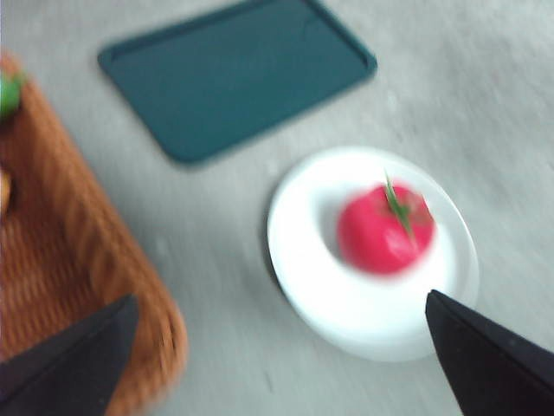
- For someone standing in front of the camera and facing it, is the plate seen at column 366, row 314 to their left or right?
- Left
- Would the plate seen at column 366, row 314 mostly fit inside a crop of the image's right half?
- Yes
